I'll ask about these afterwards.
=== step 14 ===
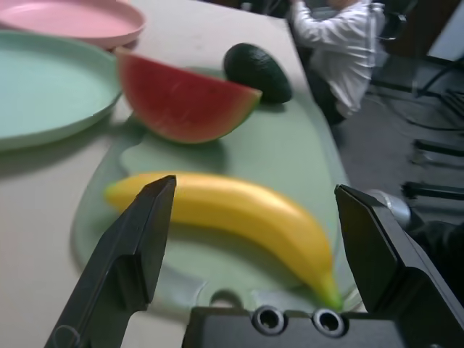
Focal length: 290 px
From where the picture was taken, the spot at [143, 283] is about 8.5 centimetres away.
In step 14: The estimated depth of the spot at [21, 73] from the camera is 29.6 centimetres.
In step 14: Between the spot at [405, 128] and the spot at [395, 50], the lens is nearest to the spot at [405, 128].
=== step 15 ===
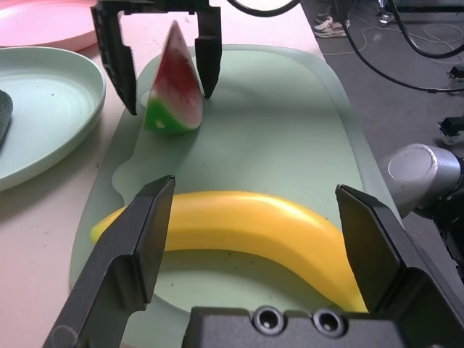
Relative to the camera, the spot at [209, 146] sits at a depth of 24.3 centimetres.
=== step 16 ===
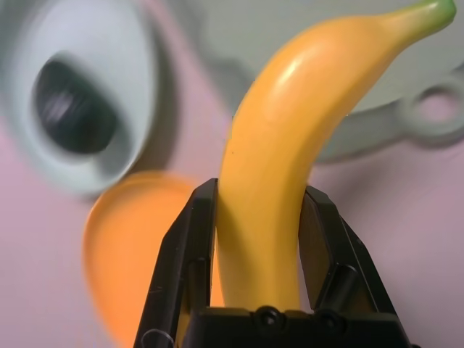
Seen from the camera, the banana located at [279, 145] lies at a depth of 9.9 centimetres.
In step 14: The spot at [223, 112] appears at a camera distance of 22.2 centimetres.
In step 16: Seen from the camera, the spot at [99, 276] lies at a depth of 27.2 centimetres.
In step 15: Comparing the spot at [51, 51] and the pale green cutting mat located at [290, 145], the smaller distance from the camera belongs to the pale green cutting mat located at [290, 145].
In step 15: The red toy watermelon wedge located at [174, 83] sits 22.1 centimetres from the camera.
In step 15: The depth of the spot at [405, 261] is 7.6 centimetres.
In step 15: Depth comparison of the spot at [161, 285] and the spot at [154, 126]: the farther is the spot at [154, 126].
